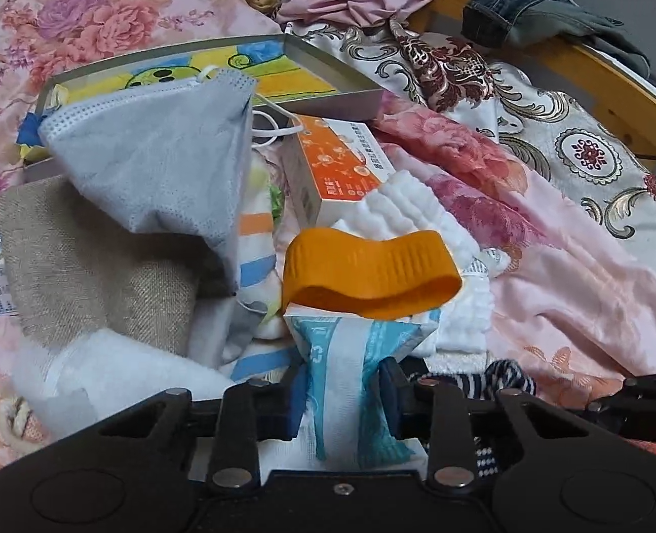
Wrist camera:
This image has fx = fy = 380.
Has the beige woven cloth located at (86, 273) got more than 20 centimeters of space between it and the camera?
no

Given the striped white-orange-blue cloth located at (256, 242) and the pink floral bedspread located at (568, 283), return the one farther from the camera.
the pink floral bedspread

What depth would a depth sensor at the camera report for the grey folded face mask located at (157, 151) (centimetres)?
12.0 centimeters

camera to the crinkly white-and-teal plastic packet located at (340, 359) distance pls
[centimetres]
14.1 centimeters

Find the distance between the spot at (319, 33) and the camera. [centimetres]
54.8 centimeters

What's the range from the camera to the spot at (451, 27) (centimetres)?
53.1 centimeters

